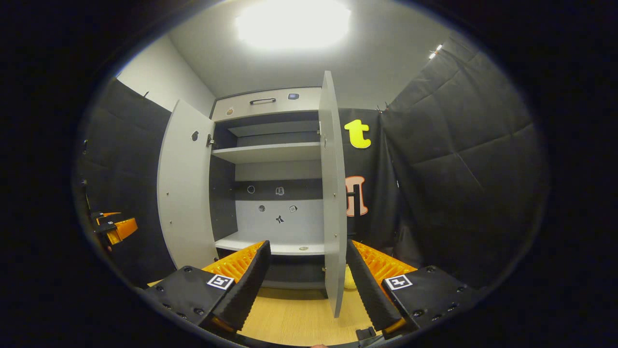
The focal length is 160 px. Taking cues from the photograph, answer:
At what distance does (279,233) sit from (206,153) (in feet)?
1.91

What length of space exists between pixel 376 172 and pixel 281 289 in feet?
3.35

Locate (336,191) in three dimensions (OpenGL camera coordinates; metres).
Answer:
(0.052, -0.030, -0.300)

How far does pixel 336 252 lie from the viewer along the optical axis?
29.8 centimetres

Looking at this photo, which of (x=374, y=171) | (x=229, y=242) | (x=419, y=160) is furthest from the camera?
(x=374, y=171)

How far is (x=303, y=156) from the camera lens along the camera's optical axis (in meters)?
0.71

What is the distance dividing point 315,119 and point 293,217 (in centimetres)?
56.4

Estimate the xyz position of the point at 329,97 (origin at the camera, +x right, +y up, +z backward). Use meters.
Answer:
(0.044, 0.209, -0.312)

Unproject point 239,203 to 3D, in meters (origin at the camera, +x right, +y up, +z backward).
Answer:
(-0.394, -0.161, -0.788)

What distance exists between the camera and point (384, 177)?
1.02m

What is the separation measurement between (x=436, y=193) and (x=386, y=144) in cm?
59.0

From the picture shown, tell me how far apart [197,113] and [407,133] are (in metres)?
1.08

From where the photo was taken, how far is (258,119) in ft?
1.93

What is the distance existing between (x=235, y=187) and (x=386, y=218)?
1.01 m

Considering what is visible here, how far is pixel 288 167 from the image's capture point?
82.1cm

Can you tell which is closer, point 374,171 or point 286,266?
point 286,266

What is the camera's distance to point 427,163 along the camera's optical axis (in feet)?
2.11

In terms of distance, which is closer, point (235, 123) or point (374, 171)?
point (235, 123)

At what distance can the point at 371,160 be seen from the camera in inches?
41.69

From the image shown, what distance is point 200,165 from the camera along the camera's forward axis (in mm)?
478

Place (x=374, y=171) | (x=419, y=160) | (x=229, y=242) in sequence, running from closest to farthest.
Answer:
(x=229, y=242)
(x=419, y=160)
(x=374, y=171)

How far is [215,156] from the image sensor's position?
594mm

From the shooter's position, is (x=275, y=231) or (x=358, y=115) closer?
(x=275, y=231)
